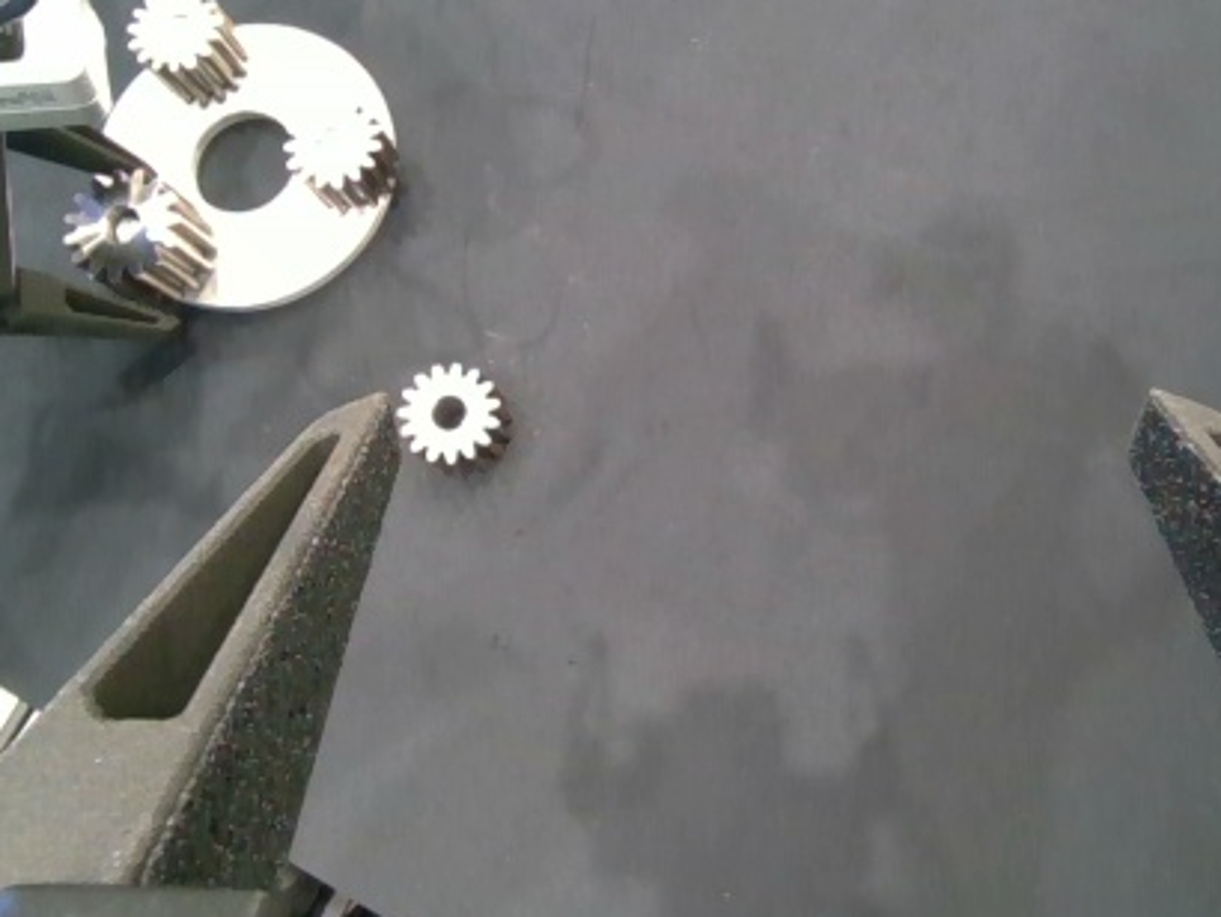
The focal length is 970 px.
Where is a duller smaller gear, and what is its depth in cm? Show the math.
Location: (138, 242)
Edges: (108, 284), (175, 193)
Size in the image = √((175 − 108)² + (284 − 193)²) = 113 px
Real size ≈ 4.8 cm
Depth = focal length × real size ÷ size in the image = 970 × 4.8 ÷ 113 = 41.2 cm
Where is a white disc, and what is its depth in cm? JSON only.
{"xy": [290, 242], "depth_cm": 43.2}
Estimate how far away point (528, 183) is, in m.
0.44
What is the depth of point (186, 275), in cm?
41.7
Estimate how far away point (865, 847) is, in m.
0.38
